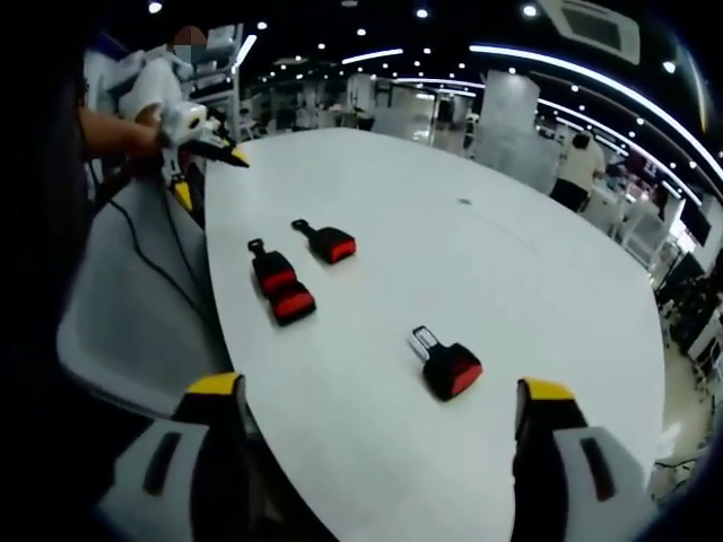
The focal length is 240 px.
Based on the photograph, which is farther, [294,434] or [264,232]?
[264,232]

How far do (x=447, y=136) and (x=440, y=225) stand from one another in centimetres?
433.0

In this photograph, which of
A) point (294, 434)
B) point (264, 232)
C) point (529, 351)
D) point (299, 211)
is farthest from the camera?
point (299, 211)

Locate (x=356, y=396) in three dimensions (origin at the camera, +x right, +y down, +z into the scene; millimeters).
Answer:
(-13, 117, 213)

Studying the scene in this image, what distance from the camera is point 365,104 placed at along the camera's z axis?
4.349 meters

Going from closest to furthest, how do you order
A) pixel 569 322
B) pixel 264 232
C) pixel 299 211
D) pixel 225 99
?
pixel 569 322, pixel 264 232, pixel 299 211, pixel 225 99

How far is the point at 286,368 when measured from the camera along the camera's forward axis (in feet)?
0.751

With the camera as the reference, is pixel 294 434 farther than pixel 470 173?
No

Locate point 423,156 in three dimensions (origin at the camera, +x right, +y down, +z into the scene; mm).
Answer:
(250, -566, 1001)

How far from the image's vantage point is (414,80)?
370.5 cm

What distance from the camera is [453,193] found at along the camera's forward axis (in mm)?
644

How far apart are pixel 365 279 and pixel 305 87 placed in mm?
5502

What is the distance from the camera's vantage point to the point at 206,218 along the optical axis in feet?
1.541

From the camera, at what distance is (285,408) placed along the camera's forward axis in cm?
19.6

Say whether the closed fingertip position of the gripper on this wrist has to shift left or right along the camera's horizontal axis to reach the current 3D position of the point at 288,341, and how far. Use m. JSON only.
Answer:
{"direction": "left", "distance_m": 0.096}

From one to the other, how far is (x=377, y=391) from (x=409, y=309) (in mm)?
118

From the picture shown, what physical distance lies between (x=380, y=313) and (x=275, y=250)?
214mm

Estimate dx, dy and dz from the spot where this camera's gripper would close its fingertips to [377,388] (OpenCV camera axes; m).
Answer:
(0.004, 0.050, 0.096)

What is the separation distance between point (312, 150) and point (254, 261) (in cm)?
87.8

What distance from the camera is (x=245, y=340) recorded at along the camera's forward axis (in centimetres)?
24.8

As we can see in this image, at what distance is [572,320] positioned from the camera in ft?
0.973

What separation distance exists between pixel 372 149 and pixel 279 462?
1.186m

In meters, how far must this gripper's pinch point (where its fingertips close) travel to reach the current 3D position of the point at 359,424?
0.101

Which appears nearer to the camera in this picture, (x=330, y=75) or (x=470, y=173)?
(x=470, y=173)

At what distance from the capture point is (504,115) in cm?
275.9

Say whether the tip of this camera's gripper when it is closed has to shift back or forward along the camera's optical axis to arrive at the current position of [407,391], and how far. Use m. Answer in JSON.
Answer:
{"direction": "forward", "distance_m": 0.095}

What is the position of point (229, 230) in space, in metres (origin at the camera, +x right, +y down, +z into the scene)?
(-0.287, -0.095, 0.426)
